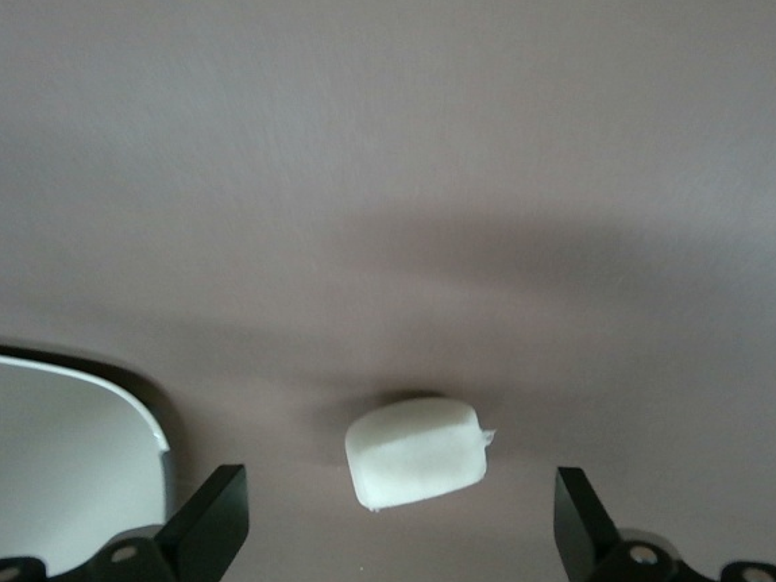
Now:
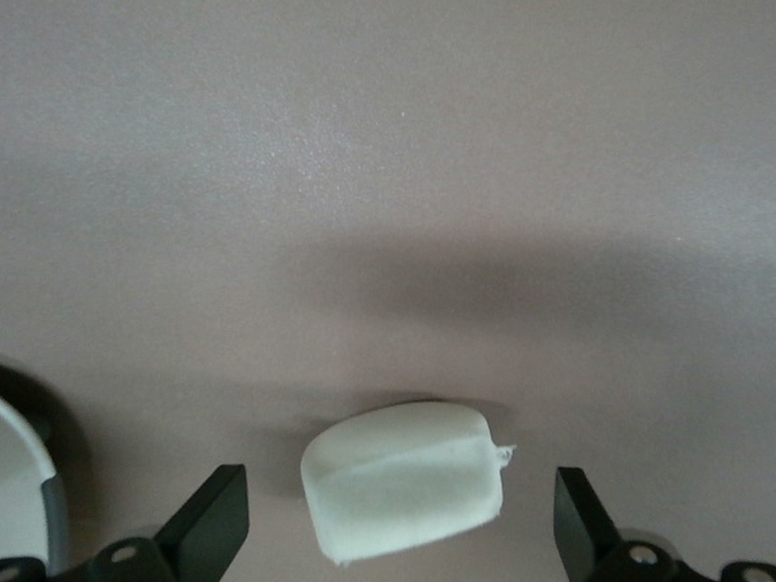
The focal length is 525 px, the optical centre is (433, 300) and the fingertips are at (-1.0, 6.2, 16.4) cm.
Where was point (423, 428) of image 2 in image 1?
[430, 417]
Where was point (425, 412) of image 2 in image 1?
[432, 405]
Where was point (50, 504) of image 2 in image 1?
[166, 468]
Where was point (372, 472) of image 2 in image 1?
[395, 448]
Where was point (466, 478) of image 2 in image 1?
[460, 453]
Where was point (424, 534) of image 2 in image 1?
[431, 490]
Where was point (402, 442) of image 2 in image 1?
[416, 426]
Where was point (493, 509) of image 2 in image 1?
[479, 474]
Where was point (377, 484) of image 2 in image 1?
[398, 456]
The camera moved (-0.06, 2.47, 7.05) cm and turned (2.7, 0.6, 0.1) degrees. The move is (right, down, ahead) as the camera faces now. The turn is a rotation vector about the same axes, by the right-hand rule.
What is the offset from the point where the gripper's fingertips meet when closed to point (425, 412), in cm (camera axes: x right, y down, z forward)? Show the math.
Match in image 1: (432, 405)
Lens distortion: small
With the camera's turn undone = (432, 405) rotated by (-2.7, -0.6, -0.1) degrees = (427, 431)
Shift in y = 431 - 412 = 19 px
Pixels from centre = 431 - 300 = 131 px
Depth = (focal length * move down - pixels from centre * move ahead) / shift = (525 * 2.47 - 131 * 7.05) / 19 = (1296.75 - 923.55) / 19 = 373.2 / 19 = 19.6 cm
Right of the camera = (x - centre x) * depth / focal length = (425 - 433) * 19.6 / 525 = -0.3 cm
Down from the camera = (y - centre y) * depth / focal length = (412 - 300) * 19.6 / 525 = 4.2 cm
From the fingertips = (right, down, depth) - fingertips = (-0.3, 4.2, 19.6) - (-1.0, 6.2, 16.4) = (0.7, -2.0, 3.2) cm
Between the fingers? no
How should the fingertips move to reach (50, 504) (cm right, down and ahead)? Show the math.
Match in image 1: (166, 468)
Lens distortion: small
With the camera's turn undone = (166, 468) rotated by (-2.7, -0.6, -0.1) degrees = (155, 497)
Shift in x = 155 - 50 = 105 px
Pixels from centre = 155 - 433 = -278 px
Depth = (focal length * move right - pixels from centre * move ahead) / shift = (525 * (-0.06) - (-278) * 7.05) / 105 = (-31.5 - (-1959.9)) / 105 = 1928.4 / 105 = 18.4 cm
Right of the camera ≈ -13.6 cm
Down from the camera ≈ 7.2 cm
From the fingertips = (right, down, depth) - fingertips = (-13.6, 7.2, 18.4) - (-1.0, 6.2, 16.4) = (-12.6, 1.0, 2.0) cm
Between the fingers? no
